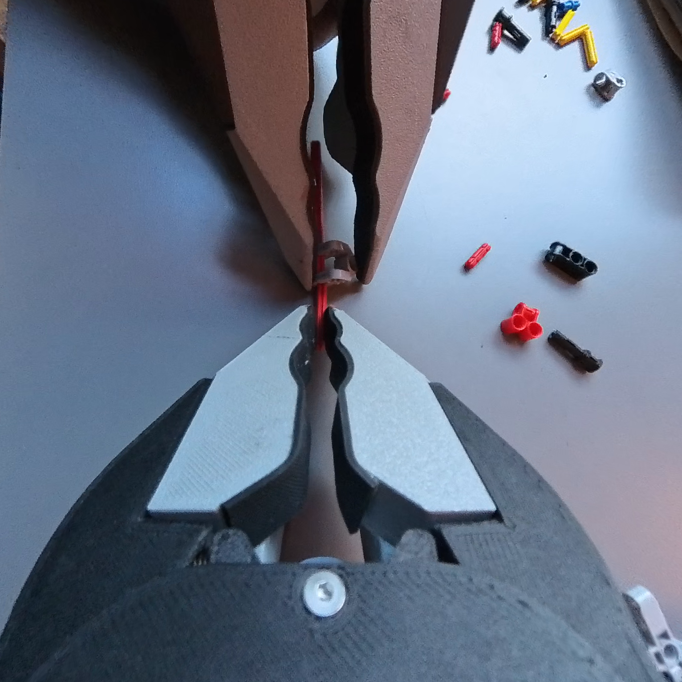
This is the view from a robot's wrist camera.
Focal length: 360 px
Could you tell me how far apart the surface at x=447, y=231 and the surface at x=618, y=681 really are?
1: 6.4 inches
2: 9.3 inches
Answer:
1
Need depth of the surface at x=602, y=243 from the camera.
1: 27.8 inches
2: 14.5 inches
3: 7.6 inches
Answer:
3
How far does the surface at x=355, y=507 lie from the point of view of this shot?
1: 5.4 inches
2: 2.9 inches
3: 1.5 inches
Answer:
2
depth from camera for the surface at x=632, y=550
1: 12.4 inches
2: 1.5 inches
3: 6.2 inches
4: 3.1 inches
Answer:
3
